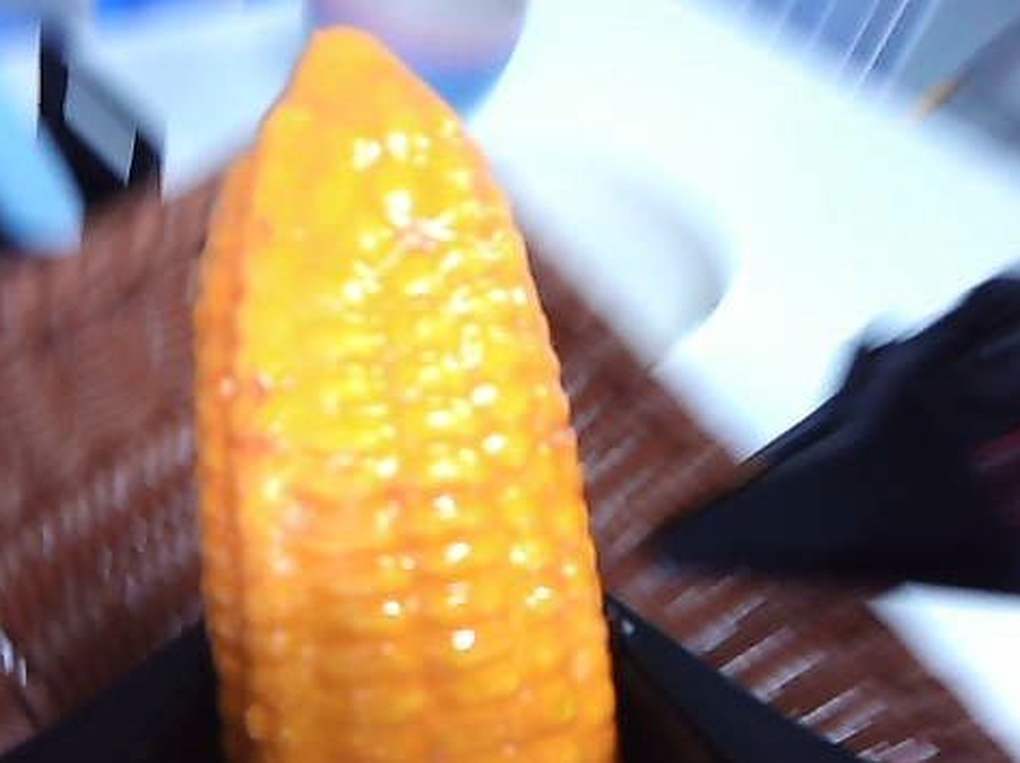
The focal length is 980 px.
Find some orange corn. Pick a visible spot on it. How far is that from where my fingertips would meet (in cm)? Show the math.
Where the fingertips would meet: at (421, 630), depth ~ 13.3 cm
Orange corn: at (402, 593), depth ~ 8.6 cm
Ahead = object depth - fingertip depth = 8.6 - 13.3 = -4.7 cm
Right of the fingertips ~ -0.2 cm
Down from the fingertips ~ -1.3 cm
Distance = sqrt(ahead**2 + right**2 + down**2) = sqrt((-4.7)**2 + (-0.2)**2 + (-1.3)**2) = 4.9 cm
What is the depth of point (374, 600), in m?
0.086
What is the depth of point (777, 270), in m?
0.660
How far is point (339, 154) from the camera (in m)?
0.095
